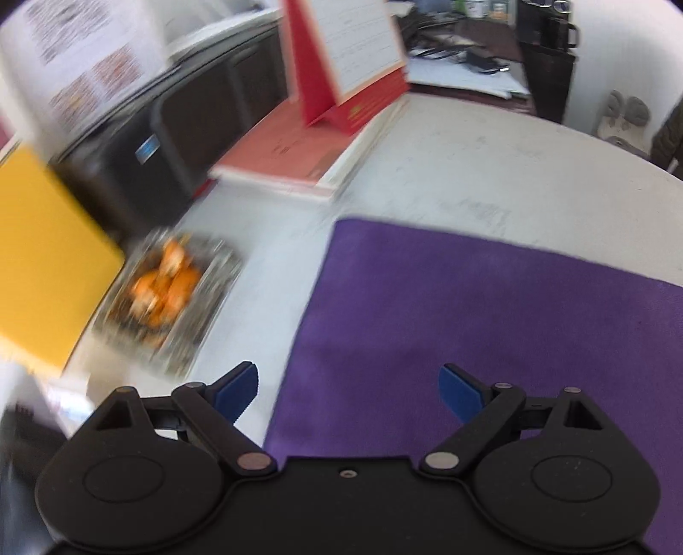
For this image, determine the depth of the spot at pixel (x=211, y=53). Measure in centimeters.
around 33.8 centimeters

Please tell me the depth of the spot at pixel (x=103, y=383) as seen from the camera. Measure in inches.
around 10.6 inches

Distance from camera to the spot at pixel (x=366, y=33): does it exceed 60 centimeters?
nope

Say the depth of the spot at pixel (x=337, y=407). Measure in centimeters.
around 22.8 centimeters

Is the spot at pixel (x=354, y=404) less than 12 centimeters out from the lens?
nope

